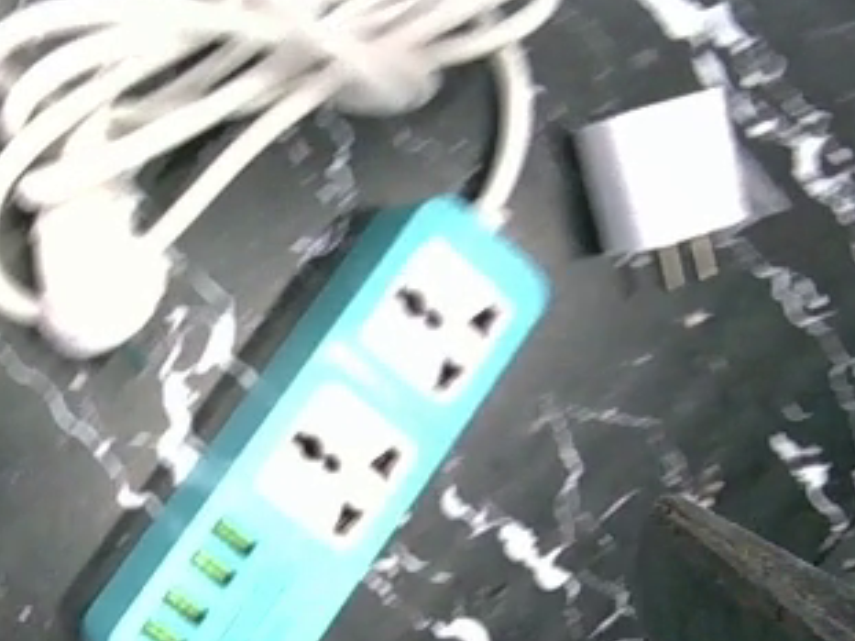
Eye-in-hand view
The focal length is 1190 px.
Which border of the image, right or left, is farther from the teal power strip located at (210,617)? Answer: right
If a spotlight crossed the photo starting at the left edge, would it light the plug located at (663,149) before or after lighting the centre? Answer: after
An arm moving in from the image's right side grabs the first object it reaches horizontally. Which is it, the teal power strip or the plug? Answer: the plug
